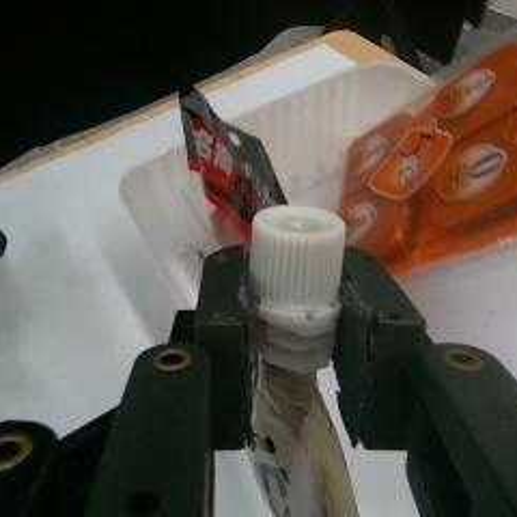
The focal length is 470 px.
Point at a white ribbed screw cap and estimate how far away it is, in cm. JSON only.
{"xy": [296, 231], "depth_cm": 8.9}
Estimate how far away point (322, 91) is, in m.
0.35
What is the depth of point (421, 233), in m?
0.26
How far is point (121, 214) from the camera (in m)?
0.41
